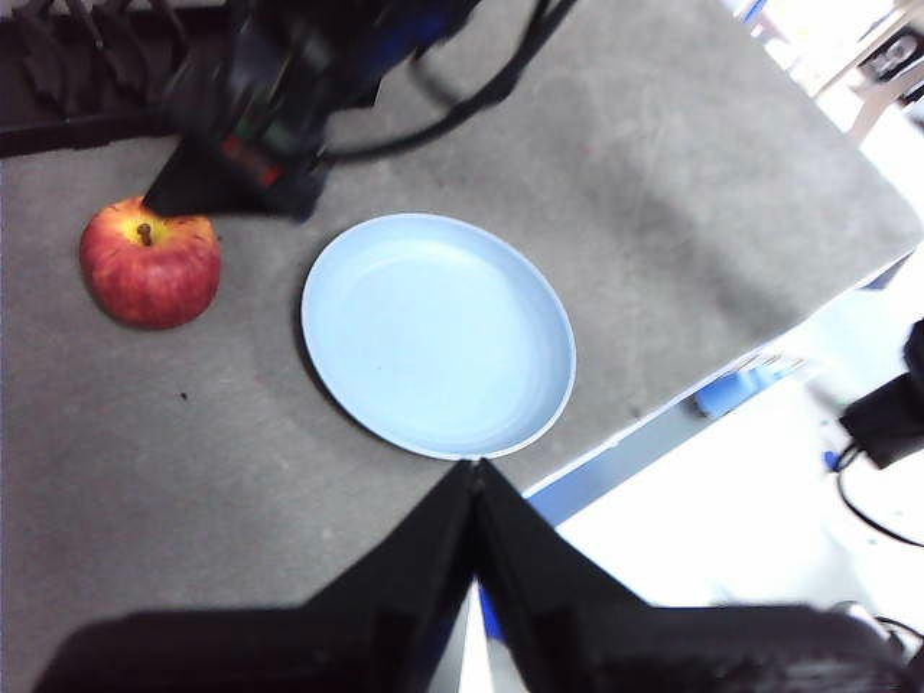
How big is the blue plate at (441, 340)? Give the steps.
Physical size ≈ 19.5 cm
Edge pixels: (320, 258), (558, 416)
Size in the image = sqrt((558 - 320)^2 + (416 - 258)^2) = 286 px
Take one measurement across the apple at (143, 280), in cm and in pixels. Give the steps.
Physical size ≈ 6.4 cm
Edge pixels: (130, 324), (163, 218)
Size in the image = sqrt((163 - 130)^2 + (324 - 218)^2) = 111 px
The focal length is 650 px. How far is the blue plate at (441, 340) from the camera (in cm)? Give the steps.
Distance = focal length * physical size / size in the image = 650 * 19.5 / 286 = 44.3 cm
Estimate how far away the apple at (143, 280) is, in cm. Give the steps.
Distance = focal length * physical size / size in the image = 650 * 6.4 / 111 = 37.5 cm
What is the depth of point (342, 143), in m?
0.534
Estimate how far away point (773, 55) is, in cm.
90.2
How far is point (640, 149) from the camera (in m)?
0.681
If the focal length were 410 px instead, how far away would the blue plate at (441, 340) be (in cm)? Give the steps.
Distance = focal length * physical size / size in the image = 410 * 19.5 / 286 = 28.0 cm
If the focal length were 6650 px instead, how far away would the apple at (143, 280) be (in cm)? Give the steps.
Distance = focal length * physical size / size in the image = 6650 * 6.4 / 111 = 383.4 cm
